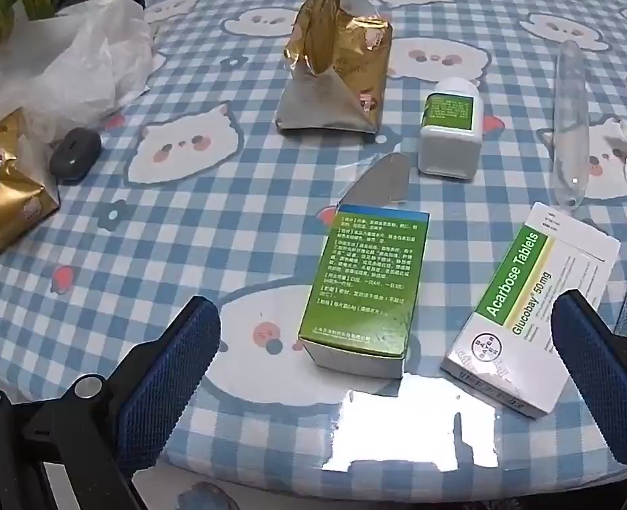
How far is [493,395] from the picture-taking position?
188 mm

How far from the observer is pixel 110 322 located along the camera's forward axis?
0.25m

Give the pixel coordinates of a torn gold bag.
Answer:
(338, 62)

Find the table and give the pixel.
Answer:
(228, 176)

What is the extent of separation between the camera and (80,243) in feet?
0.95

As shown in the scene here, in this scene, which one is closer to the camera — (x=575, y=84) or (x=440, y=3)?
(x=575, y=84)

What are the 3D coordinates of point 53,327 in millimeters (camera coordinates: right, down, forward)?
(-190, 60, 255)

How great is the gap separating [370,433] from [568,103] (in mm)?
291

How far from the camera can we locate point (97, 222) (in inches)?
11.71

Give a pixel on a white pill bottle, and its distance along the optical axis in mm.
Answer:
(450, 129), 233 mm

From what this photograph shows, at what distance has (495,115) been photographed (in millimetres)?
290

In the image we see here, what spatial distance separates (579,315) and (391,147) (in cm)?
22.5

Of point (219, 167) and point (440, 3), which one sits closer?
point (219, 167)

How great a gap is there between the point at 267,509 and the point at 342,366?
51.7 cm

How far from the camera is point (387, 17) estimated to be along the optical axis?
1.273 ft

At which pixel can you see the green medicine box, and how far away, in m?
[365, 284], 0.185 m

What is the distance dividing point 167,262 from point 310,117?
0.14 metres

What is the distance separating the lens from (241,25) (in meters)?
0.42

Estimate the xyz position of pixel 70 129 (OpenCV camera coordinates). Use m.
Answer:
(-0.234, -0.105, 0.328)

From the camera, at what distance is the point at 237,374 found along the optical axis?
0.22 m

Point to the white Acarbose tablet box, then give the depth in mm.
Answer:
[530,318], 188 mm
